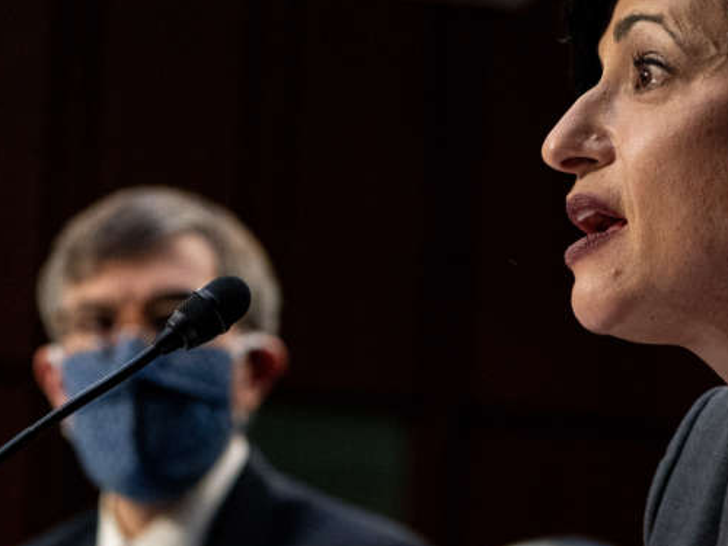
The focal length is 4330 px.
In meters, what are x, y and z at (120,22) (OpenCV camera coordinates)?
(-0.67, -0.69, 11.94)

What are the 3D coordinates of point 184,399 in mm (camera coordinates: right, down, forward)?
(-284, 200, 6861)

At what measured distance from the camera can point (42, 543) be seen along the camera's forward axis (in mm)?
7486

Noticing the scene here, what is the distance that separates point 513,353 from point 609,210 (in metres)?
8.77

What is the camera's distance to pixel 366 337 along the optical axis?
12211mm

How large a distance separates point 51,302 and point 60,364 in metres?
0.21

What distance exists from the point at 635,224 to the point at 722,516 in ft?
1.04

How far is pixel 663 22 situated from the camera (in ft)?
12.3

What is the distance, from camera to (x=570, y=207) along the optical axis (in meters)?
3.89

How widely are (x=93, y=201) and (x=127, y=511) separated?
188 inches

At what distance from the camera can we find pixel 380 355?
12.2 metres

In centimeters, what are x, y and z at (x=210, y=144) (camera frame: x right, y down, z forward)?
(-42, -35, 1203)

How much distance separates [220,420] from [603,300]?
329 centimetres

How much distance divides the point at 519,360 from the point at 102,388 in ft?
30.8

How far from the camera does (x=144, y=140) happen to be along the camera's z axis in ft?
39.2

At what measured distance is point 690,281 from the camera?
3.60m

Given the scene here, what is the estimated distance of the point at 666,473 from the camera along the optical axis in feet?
13.6

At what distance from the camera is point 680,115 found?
3622mm
